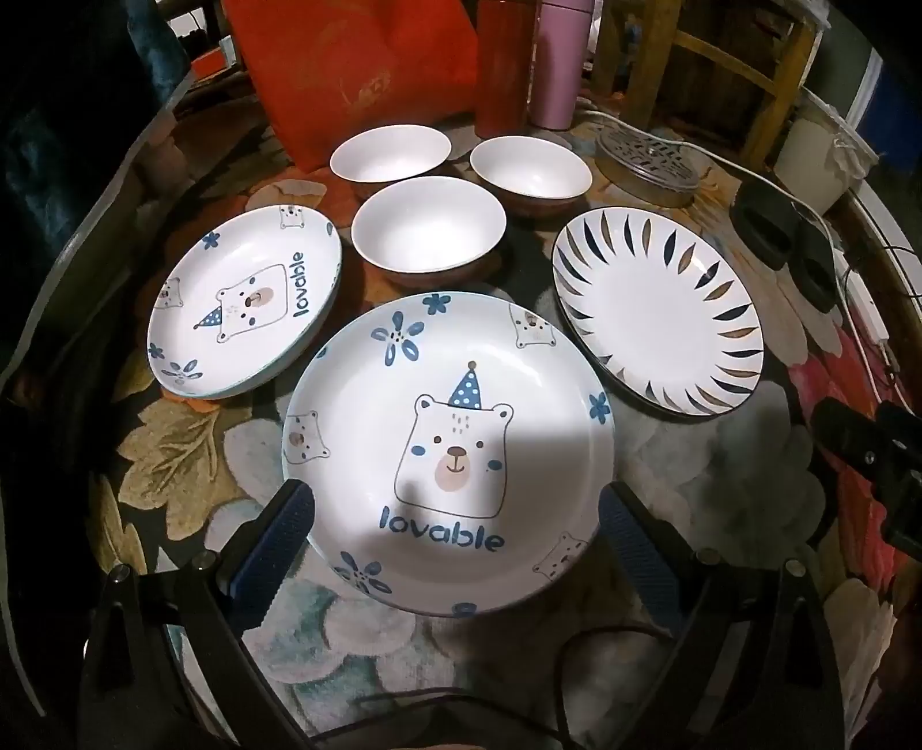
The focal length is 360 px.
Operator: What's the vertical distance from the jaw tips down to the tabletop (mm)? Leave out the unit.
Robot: 80
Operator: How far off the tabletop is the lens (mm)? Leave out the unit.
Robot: 214
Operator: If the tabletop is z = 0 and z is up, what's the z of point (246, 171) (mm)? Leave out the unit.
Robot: 0
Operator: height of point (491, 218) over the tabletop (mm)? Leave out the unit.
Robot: 39
